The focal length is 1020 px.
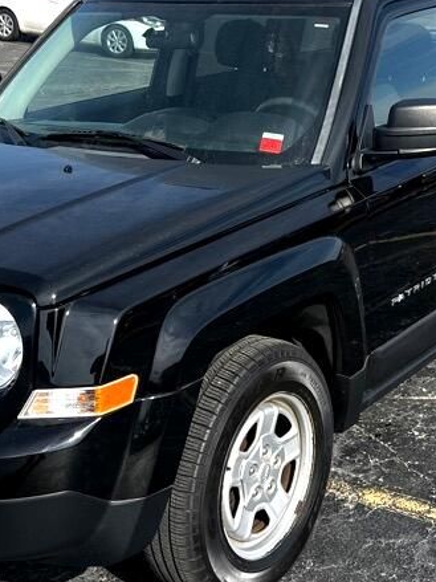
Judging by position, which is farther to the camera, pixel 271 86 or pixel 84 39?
pixel 84 39

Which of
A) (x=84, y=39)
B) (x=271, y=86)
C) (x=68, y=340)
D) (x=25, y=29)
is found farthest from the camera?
(x=25, y=29)

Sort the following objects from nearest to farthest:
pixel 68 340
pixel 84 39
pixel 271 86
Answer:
pixel 68 340, pixel 271 86, pixel 84 39

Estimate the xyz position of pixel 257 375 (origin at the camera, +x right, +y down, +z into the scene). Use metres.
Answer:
(0.12, 0.25, 3.03)

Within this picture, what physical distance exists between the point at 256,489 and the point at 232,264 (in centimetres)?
77

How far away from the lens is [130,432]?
272 centimetres

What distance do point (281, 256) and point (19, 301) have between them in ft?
2.81

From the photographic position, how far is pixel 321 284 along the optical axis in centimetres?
329

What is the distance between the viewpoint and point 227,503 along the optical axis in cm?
313

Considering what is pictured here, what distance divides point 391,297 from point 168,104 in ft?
3.66

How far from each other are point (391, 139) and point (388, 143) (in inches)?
1.1

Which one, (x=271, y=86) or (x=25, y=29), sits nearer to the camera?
(x=271, y=86)

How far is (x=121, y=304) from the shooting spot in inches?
106

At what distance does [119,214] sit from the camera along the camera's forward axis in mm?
3038

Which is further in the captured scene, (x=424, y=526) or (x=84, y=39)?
(x=84, y=39)

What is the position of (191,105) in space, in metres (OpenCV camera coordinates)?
(-0.10, -0.70, 3.82)

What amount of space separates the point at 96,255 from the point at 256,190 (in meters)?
0.68

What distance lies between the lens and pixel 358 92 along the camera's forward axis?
360 cm

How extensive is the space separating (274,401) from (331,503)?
0.84 metres

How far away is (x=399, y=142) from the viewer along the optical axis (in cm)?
345

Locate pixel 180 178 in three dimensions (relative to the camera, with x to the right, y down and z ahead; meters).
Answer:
(-0.12, -0.37, 3.37)

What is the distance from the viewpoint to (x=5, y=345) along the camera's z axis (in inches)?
107

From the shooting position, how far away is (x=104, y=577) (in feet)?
11.5
